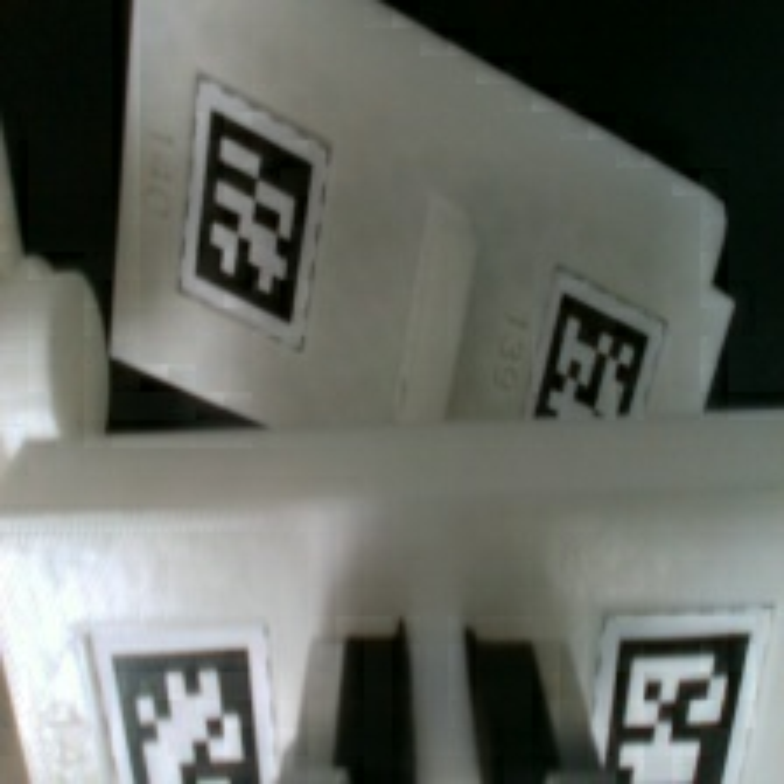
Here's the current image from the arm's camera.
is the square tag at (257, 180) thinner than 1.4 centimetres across No
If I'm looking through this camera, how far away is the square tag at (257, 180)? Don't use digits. Eleven centimetres
